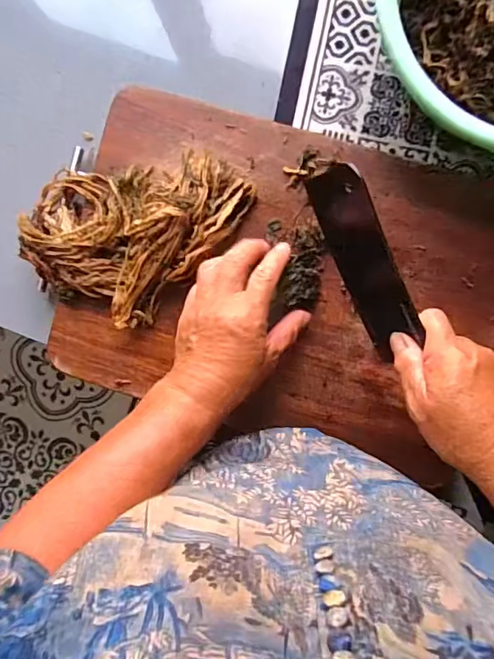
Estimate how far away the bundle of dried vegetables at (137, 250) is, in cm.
43.8
